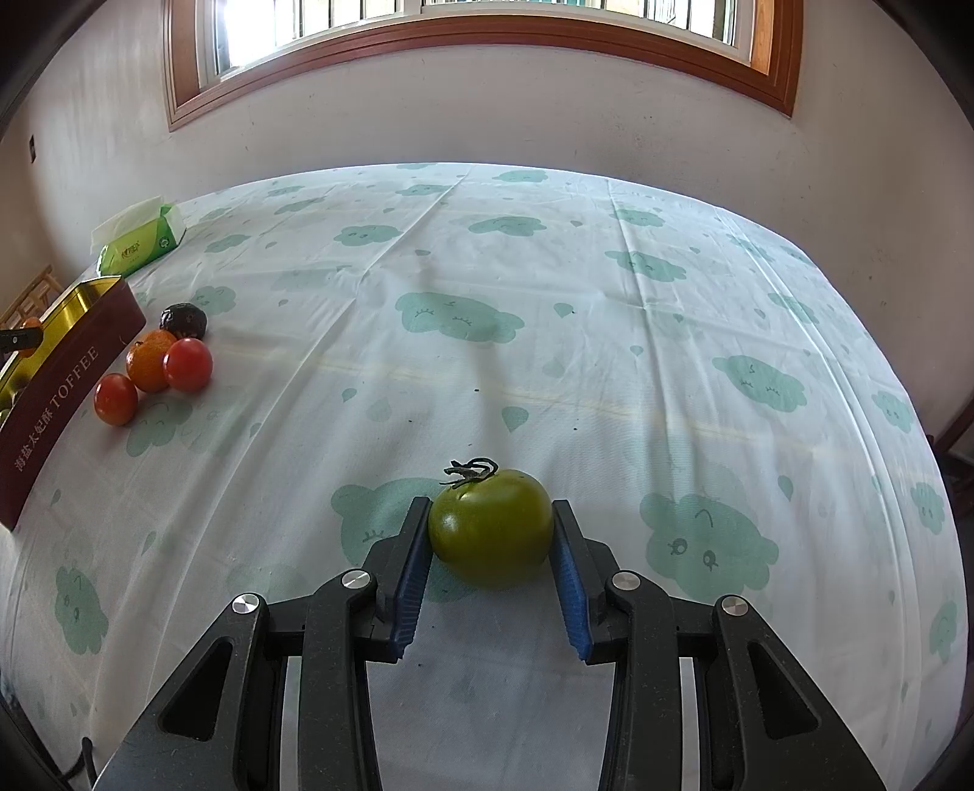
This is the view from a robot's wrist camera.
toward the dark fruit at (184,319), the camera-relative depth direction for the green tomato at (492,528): farther
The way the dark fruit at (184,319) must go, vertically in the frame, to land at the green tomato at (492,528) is down.
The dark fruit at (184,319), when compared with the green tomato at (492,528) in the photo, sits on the left.
